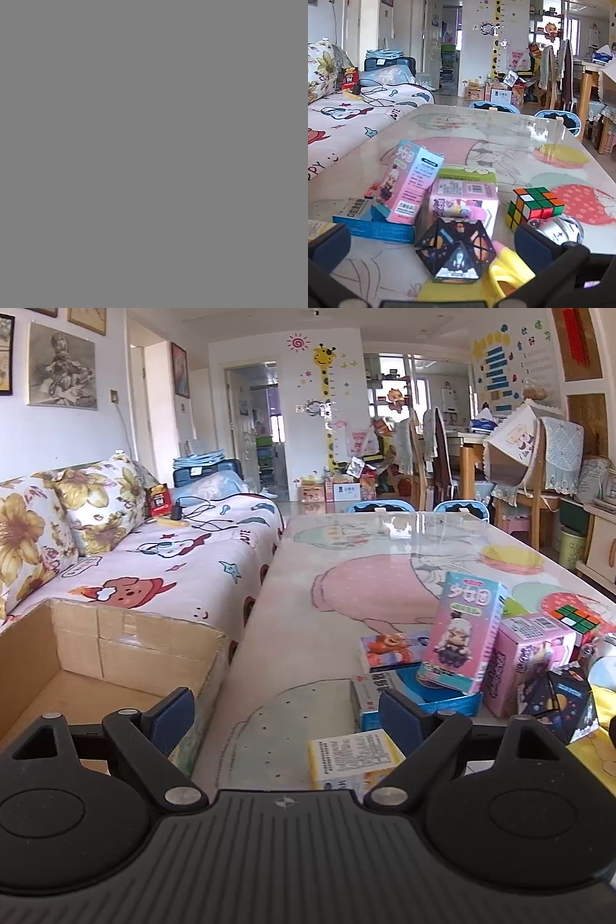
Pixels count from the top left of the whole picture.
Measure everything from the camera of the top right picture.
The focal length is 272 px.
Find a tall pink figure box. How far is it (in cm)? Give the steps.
Pixel: (410, 185)
Edge pixels: (388, 221), (423, 147)
Size in pixels = sqrt((423 - 388)^2 + (221 - 147)^2) = 82 px
Real size: about 7.9 cm
Depth = focal length * real size / size in pixels = 272 * 7.9 / 82 = 26.2 cm
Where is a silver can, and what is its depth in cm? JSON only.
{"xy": [559, 232], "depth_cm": 23.2}
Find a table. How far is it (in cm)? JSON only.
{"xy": [490, 134], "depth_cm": 67.0}
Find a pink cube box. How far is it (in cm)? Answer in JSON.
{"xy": [464, 199], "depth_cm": 24.2}
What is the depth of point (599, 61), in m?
1.571
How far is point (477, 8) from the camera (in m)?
3.476
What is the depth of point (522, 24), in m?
3.447
